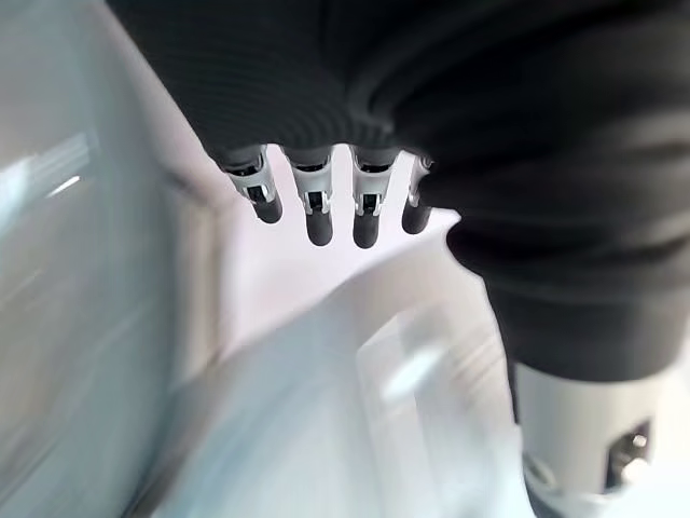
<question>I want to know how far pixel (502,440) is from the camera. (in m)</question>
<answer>0.168 meters</answer>
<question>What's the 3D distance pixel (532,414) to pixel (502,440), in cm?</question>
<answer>9.7 centimeters</answer>
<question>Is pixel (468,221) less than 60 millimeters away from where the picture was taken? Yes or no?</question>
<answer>No</answer>
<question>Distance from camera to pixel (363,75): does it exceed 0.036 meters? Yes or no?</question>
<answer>Yes</answer>
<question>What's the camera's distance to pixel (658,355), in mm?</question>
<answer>68 millimeters</answer>
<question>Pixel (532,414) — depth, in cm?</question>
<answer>8.6 centimeters</answer>
